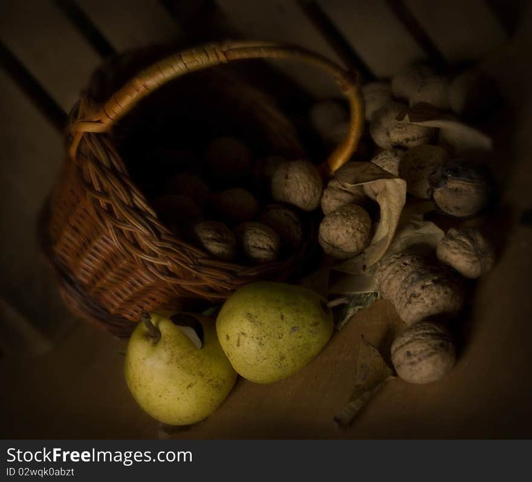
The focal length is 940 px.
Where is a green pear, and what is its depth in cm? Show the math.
Pixel: (273, 330)
Opposite edges: (220, 342), (331, 315)
Size in the image = √((331 − 220)² + (342 − 315)²) = 114 px
Physical size ≈ 6.8 cm
Distance = focal length × physical size / size in the image = 940 × 6.8 / 114 = 56.1 cm
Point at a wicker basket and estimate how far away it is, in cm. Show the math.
Pixel: (123, 218)
Opposite edges: (62, 296), (292, 47)
Size in the image = √((292 − 62)² + (296 − 47)²) = 339 px
Physical size ≈ 21.1 cm
Distance = focal length × physical size / size in the image = 940 × 21.1 / 339 = 58.5 cm
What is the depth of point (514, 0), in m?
0.705
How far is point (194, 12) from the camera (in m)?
0.761
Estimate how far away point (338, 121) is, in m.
0.740
